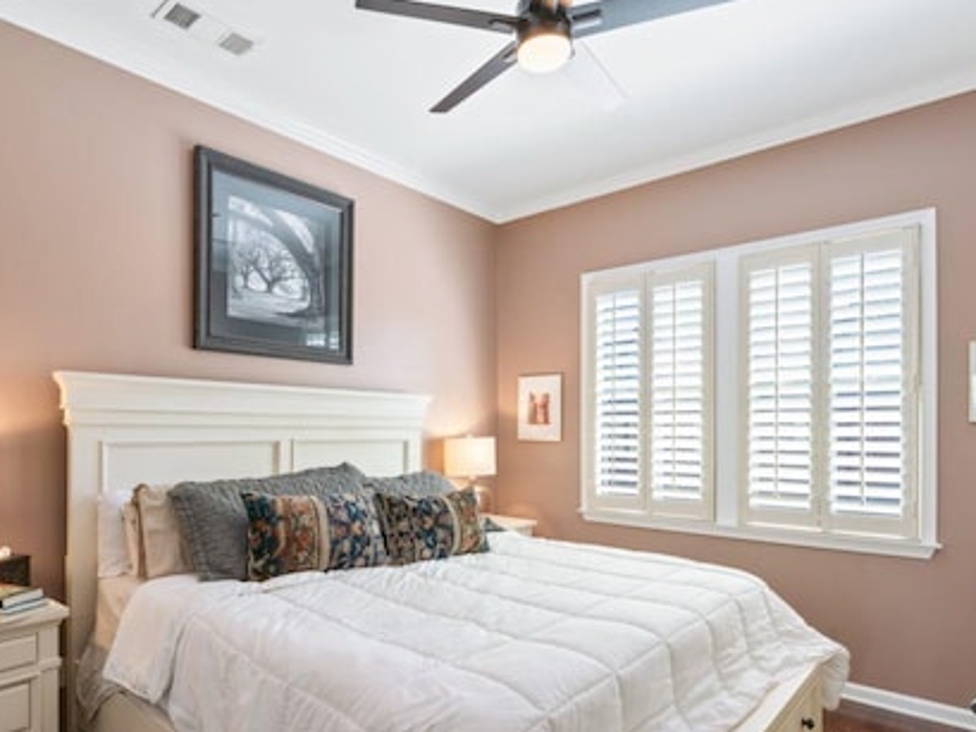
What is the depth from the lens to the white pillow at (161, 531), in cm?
244.1
